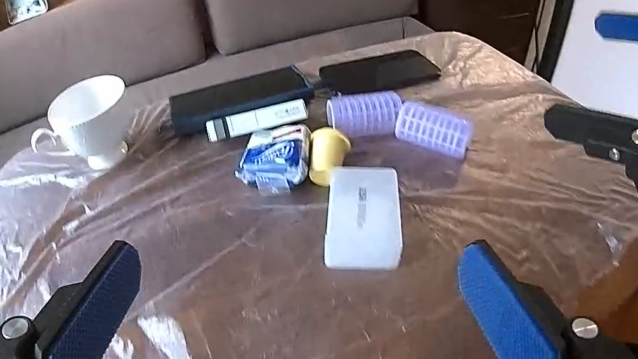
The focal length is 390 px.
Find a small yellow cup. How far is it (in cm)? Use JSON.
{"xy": [328, 151], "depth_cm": 31.1}
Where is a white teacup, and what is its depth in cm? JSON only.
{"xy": [90, 119], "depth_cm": 29.6}
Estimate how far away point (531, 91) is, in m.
0.412
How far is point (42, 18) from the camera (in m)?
1.073
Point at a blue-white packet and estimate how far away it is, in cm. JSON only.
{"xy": [274, 159], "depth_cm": 30.3}
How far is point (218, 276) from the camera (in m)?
0.257
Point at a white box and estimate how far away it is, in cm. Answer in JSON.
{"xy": [259, 120], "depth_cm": 34.0}
